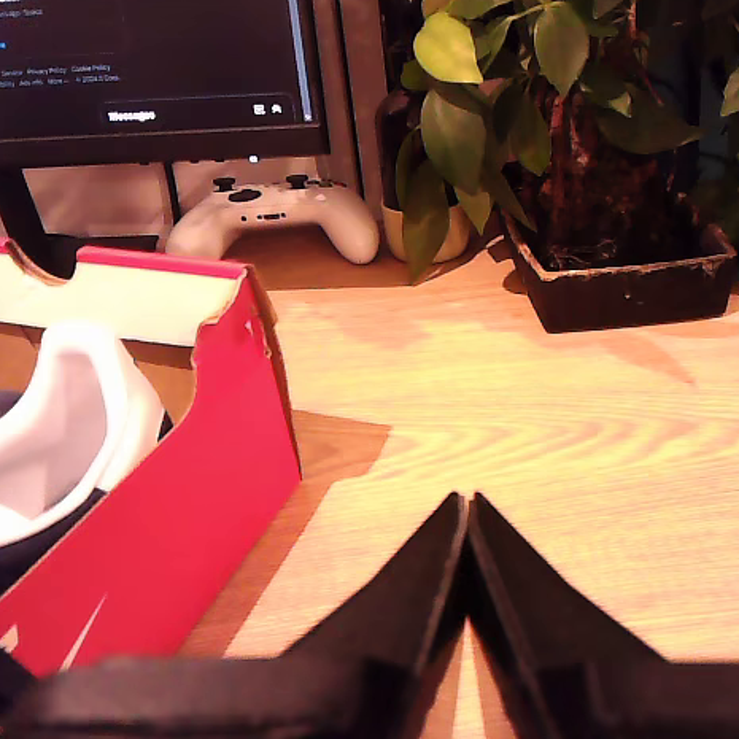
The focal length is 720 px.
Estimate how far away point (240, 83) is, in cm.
41.2
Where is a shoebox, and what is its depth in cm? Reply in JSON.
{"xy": [132, 579], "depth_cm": 23.9}
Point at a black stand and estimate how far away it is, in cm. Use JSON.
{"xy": [54, 253], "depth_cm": 58.7}
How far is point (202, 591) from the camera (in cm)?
27.8
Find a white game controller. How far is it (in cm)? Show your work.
Location: (207, 231)
Endpoints: (186, 214), (373, 220)
Size in the image = sqrt((373 - 186)**2 + (220 - 214)**2) = 187 px
Actual size ~ 14.4 cm
Depth = focal length * actual size / size in the image = 720 * 14.4 / 187 = 55.4 cm
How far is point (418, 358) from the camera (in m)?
0.438
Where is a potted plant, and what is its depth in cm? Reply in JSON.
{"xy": [552, 119], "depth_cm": 44.9}
